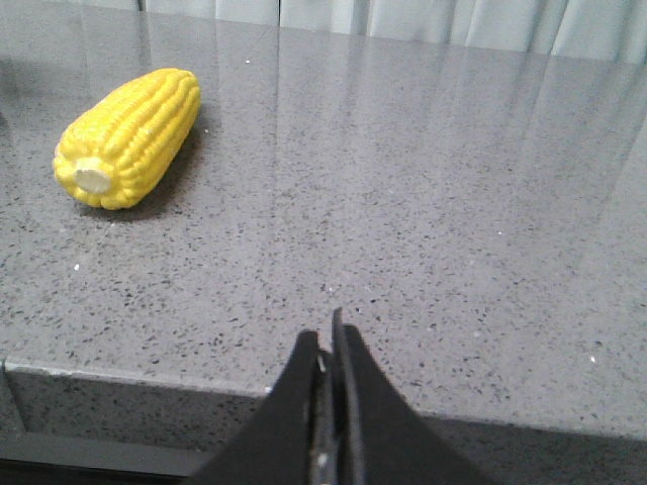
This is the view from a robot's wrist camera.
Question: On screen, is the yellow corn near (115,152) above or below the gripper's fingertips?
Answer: Above

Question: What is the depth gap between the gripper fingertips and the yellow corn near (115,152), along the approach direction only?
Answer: 5.8 in

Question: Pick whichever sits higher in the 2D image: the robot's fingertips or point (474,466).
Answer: The robot's fingertips

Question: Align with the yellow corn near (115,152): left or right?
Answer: Left

